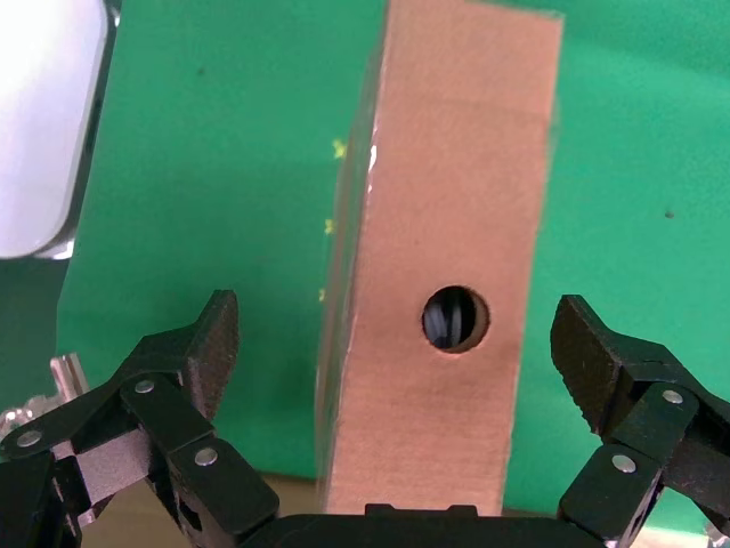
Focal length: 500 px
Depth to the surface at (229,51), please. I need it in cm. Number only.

37.8

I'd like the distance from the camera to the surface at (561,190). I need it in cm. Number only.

39.5

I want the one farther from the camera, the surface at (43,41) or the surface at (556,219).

surface at (43,41)

